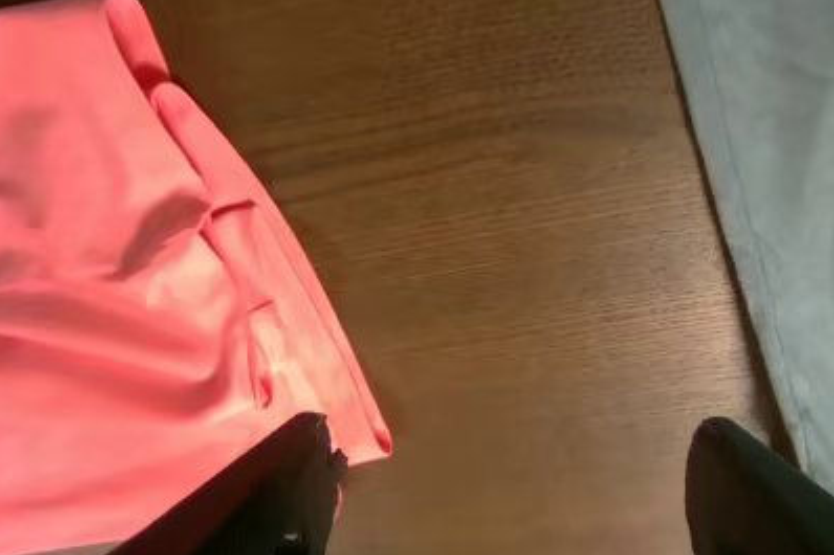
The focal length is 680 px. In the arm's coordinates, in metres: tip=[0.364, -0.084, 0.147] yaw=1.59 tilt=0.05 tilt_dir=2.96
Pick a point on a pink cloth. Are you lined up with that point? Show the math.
Pink cloth: at (93, 336)
Where the gripper would land: (508, 134)
Gap right in the picture: about -0.147 m
Gap up in the picture: about -0.066 m
Picture right, in the arm's axes = (cos(yaw), sin(yaw)) = (cos(1.59), sin(1.59)) = (-0.019, 1.000)
Picture up, in the arm's axes = (-sin(yaw), cos(yaw)) = (-1.000, -0.019)
Move = gap right * picture right + gap up * picture up = -0.147 * (-0.019, 1.000) + (-0.066) * (-1.000, -0.019) = (0.069, -0.146) m
Goal = tip + move = (0.364, -0.084) + (0.069, -0.146) = (0.433, -0.230) m
Distance to move = sqrt(0.069^2 + (-0.146)^2) = 0.161 m
Lined up (within 0.02 m)? 0.161 >= 0.02, so no
